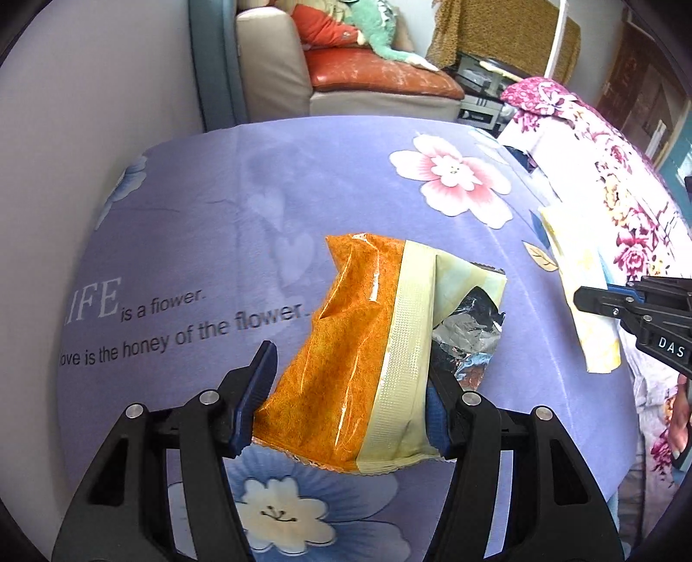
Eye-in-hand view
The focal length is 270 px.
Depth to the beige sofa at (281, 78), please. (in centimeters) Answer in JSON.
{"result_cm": 66.7}
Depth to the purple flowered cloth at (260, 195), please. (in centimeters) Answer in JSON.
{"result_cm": 24.2}
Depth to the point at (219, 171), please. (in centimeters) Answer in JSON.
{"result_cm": 26.0}
